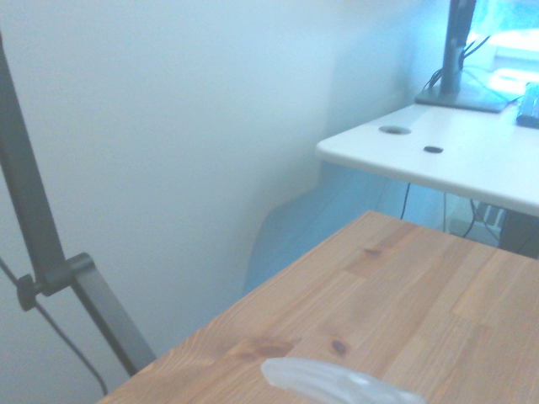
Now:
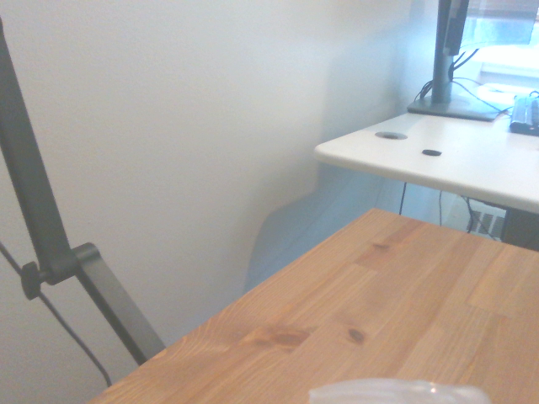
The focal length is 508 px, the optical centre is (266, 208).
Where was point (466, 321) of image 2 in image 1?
[448, 332]
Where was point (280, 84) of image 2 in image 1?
[282, 82]
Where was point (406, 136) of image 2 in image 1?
[410, 131]
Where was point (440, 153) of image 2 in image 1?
[442, 150]
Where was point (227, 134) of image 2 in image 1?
[228, 134]
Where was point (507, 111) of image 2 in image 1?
[516, 101]
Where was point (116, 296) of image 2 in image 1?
[110, 306]
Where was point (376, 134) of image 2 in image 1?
[380, 128]
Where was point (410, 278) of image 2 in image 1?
[398, 286]
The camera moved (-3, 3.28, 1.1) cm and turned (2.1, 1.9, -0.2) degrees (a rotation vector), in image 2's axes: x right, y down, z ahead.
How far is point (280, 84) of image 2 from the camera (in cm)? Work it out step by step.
In image 1: (282, 82)
Lens distortion: small
Without the rotation = (282, 82) rotated by (-2.1, -1.9, 0.2) degrees = (265, 102)
Disparity in y = 102 - 84 = 18 px
Pixels from centre = 102 - 208 = -106 px
Depth = (focal length · move down - pixels from centre · move ahead) / disparity = (508 · 3.28 - (-106) · 1.1) / 18 = (1666.24 - (-116.6)) / 18 = 1782.84 / 18 = 99.0 cm
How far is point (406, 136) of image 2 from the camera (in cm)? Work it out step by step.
In image 1: (410, 131)
Lens distortion: small
Without the rotation = (410, 131) rotated by (-2.1, -1.9, 0.2) degrees = (392, 151)
Disparity in y = 151 - 136 = 15 px
Pixels from centre = 151 - 208 = -57 px
Depth = (focal length · move down - pixels from centre · move ahead) / disparity = (508 · 3.28 - (-57) · 1.1) / 15 = (1666.24 - (-62.7)) / 15 = 1728.94 / 15 = 115.3 cm
